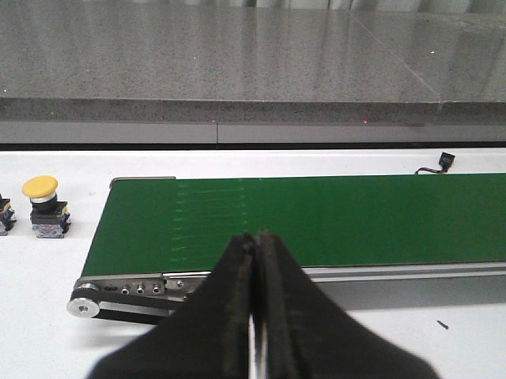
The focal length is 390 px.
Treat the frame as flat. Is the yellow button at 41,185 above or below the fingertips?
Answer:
Above.
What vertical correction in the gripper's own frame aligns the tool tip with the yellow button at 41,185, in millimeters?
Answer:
Down by 104 millimeters.
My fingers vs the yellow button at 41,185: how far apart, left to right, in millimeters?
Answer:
Left by 245 millimeters.
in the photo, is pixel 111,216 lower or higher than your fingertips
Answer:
Higher.
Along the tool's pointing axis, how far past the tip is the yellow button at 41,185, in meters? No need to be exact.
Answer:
Roughly 0.33 meters.
